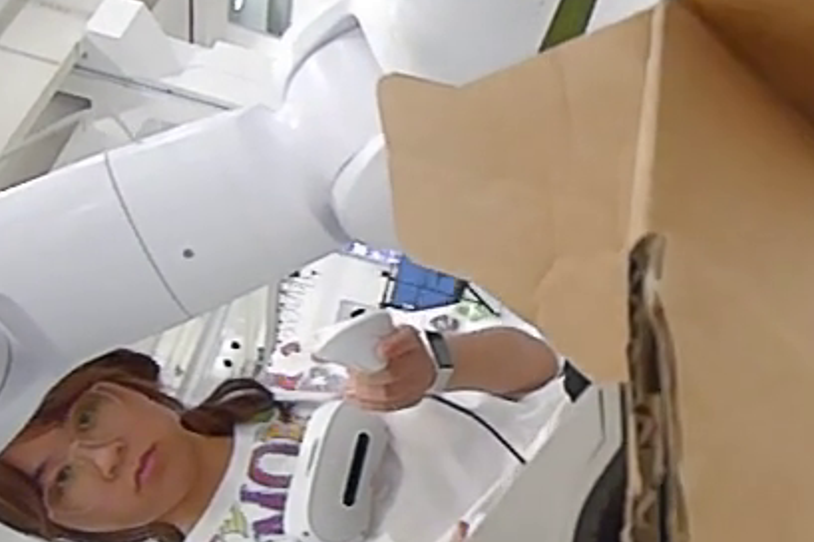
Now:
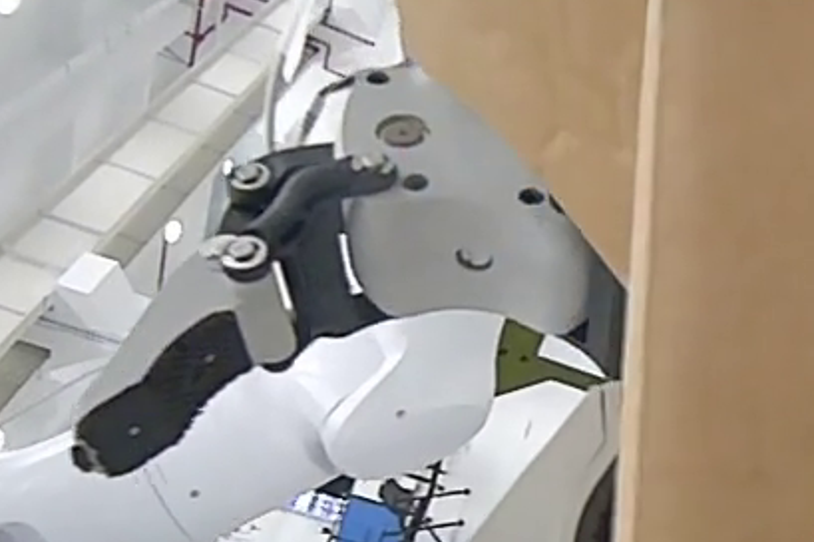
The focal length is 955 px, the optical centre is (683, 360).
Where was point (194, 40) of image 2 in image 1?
out of view
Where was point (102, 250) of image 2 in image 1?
out of view
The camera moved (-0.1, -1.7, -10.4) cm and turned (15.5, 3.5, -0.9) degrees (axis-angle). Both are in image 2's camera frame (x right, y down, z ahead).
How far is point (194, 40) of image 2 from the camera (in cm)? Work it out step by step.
Same point in image 1: out of view, so can't triangulate
Depth by eye ≈ 664.8 cm
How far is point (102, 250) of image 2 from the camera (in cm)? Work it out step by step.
Same point in image 1: out of view, so can't triangulate
Depth by eye ≈ 561.8 cm
